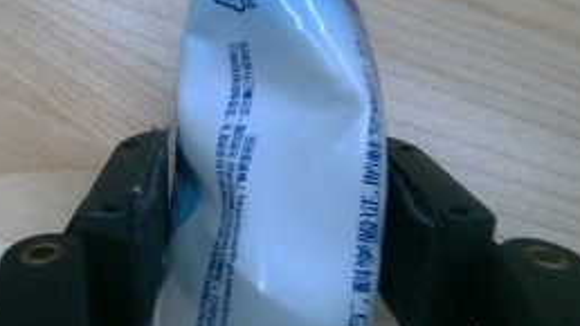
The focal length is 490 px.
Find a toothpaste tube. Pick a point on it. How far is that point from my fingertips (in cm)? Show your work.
Where the fingertips would meet: pixel (262, 183), depth: about 11.2 cm
Toothpaste tube: pixel (268, 291), depth: about 7.4 cm
Forward = object depth - fingertip depth = 7.4 - 11.2 = -3.8 cm
Right of the fingertips: about -0.2 cm
Down from the fingertips: about 1.4 cm
Total distance = sqrt(forward^2 + right^2 + down^2) = sqrt((-3.8)^2 + (-0.2)^2 + 1.4^2) = 4.1 cm
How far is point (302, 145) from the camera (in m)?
0.078
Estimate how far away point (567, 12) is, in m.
0.125
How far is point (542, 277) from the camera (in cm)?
6.2
